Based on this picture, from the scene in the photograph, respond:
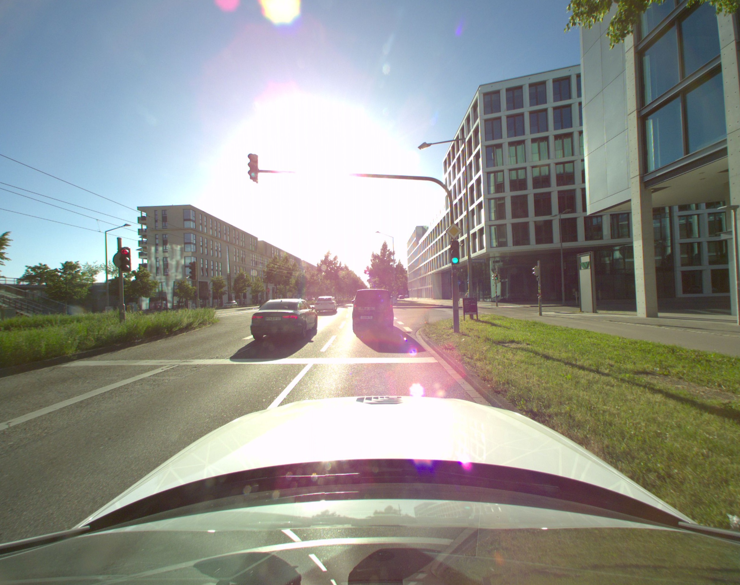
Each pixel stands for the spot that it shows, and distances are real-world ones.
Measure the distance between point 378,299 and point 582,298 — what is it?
662 inches

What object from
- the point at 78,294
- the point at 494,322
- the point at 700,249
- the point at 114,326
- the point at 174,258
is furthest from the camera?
the point at 174,258

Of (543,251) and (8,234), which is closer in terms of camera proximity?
(8,234)

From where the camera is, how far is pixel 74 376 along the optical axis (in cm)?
564

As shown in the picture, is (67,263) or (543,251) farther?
(543,251)

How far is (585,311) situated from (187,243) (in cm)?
7883

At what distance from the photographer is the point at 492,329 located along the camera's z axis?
32.3ft

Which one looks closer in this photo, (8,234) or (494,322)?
(494,322)

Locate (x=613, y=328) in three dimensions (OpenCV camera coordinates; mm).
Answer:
(9540, 1492, 11086)

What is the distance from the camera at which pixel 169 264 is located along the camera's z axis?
67.6m

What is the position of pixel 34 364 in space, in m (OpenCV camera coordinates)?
(-7.50, 1.61, 6.10)

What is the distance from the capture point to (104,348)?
7.86 metres

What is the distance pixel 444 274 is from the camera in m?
69.5

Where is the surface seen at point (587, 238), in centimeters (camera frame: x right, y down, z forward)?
(2511, -617, 3279)

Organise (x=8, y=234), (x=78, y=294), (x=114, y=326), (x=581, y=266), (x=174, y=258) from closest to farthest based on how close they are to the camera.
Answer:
(x=114, y=326), (x=581, y=266), (x=8, y=234), (x=78, y=294), (x=174, y=258)

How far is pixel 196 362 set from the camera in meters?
6.56

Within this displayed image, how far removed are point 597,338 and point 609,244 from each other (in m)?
32.6

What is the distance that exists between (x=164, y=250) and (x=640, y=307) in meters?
85.2

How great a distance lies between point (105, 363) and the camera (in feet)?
21.7

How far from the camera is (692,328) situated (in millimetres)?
10125

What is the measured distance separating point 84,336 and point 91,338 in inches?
7.2

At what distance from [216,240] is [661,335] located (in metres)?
90.5

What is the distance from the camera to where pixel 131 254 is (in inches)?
393
